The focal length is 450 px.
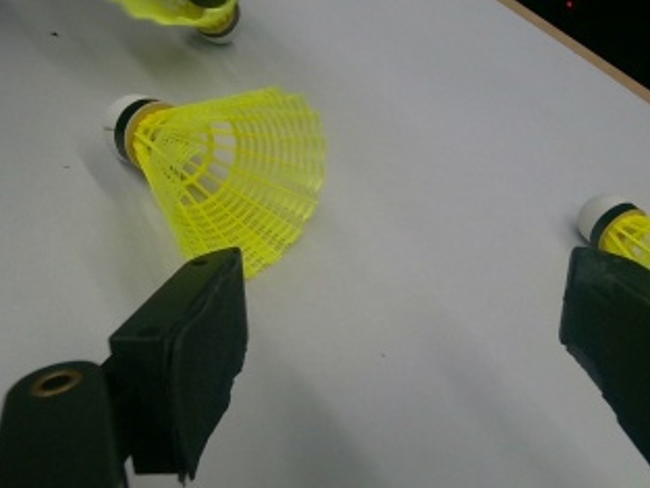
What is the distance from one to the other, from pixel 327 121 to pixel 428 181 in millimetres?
61

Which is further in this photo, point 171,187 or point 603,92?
point 603,92

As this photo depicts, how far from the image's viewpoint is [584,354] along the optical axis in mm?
85

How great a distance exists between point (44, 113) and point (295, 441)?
165mm

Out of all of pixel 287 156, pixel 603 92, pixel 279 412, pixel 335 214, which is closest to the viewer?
pixel 279 412

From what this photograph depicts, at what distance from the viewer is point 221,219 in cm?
17.4

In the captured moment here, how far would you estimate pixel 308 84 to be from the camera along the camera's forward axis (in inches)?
9.92

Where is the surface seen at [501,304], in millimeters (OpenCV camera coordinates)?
(73, 25, 181)

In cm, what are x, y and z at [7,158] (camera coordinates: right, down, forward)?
(-11.5, -3.1, 17.4)

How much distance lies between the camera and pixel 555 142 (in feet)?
0.91

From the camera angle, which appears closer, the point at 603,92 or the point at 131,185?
the point at 131,185

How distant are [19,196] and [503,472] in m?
0.19

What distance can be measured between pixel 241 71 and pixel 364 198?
103 millimetres

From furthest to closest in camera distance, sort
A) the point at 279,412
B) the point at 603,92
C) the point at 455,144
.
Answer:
the point at 603,92 > the point at 455,144 > the point at 279,412

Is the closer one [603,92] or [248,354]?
[248,354]

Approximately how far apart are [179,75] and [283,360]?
0.16 metres

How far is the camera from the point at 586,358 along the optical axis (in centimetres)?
8.4

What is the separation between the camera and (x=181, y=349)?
64 mm

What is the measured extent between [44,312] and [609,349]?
0.488 ft

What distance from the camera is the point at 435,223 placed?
203 millimetres

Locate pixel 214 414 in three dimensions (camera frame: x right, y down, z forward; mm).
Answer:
(-18, 28, 77)

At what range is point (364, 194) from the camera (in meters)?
0.20

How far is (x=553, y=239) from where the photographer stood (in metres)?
0.21
